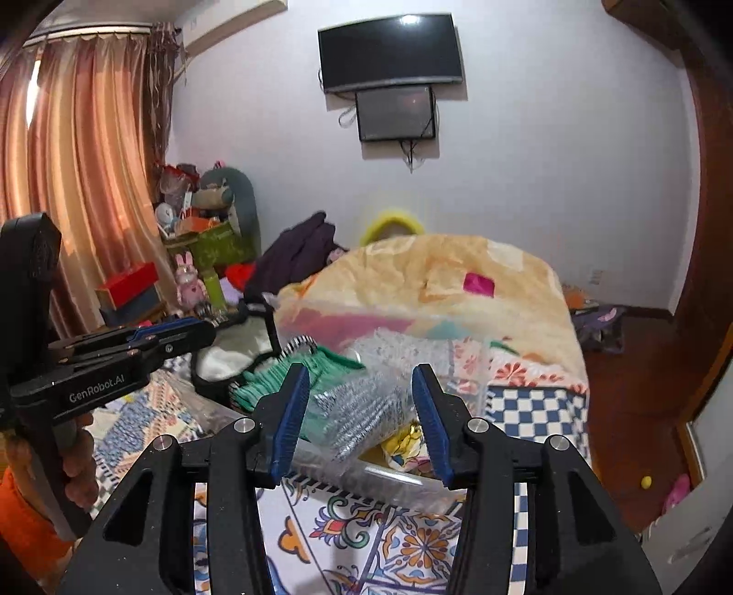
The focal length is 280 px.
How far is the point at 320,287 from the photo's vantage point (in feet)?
2.607

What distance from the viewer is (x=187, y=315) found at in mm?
1061

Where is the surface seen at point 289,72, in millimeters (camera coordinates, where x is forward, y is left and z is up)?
(1236, 405, 1382)

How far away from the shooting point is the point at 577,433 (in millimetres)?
192

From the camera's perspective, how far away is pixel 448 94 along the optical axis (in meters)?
1.101

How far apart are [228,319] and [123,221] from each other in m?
1.800

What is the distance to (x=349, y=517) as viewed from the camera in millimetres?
171

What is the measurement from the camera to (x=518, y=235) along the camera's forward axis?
1357mm

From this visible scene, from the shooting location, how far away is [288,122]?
1.407m

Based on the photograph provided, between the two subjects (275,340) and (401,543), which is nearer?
(401,543)

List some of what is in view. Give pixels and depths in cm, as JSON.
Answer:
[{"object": "silver bag", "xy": [362, 403], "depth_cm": 17.3}, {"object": "bin", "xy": [403, 485], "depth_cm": 13.8}]

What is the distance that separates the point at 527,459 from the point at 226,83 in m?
2.216

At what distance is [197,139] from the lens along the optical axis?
5.202ft

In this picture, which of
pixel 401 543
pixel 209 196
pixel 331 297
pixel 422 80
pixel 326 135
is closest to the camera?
pixel 401 543

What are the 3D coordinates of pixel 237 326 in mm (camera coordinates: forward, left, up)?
(262, 119, -22)

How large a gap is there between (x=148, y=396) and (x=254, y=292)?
2.037ft

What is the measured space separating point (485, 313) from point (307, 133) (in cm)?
143.8

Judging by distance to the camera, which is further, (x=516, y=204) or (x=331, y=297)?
(x=516, y=204)
